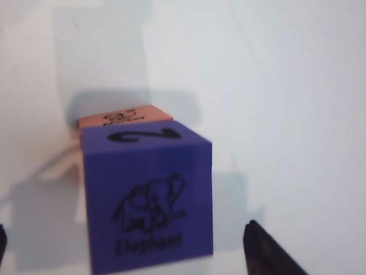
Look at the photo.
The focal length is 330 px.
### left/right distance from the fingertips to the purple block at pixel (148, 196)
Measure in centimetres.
Right 0.6 cm

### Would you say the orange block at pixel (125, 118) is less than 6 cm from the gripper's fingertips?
No

